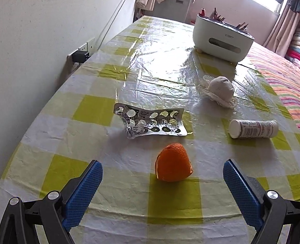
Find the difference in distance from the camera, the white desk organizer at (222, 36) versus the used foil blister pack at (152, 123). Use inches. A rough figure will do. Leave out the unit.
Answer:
7
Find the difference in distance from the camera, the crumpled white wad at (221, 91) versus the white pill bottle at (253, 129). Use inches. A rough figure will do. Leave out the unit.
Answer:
2
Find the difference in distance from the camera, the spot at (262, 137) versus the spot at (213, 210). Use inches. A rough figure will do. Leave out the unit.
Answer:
3
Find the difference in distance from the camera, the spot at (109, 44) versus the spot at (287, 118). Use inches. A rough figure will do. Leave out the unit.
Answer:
4
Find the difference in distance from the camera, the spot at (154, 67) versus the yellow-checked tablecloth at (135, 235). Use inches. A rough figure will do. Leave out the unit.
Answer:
9
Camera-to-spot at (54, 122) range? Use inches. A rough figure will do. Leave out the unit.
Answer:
8
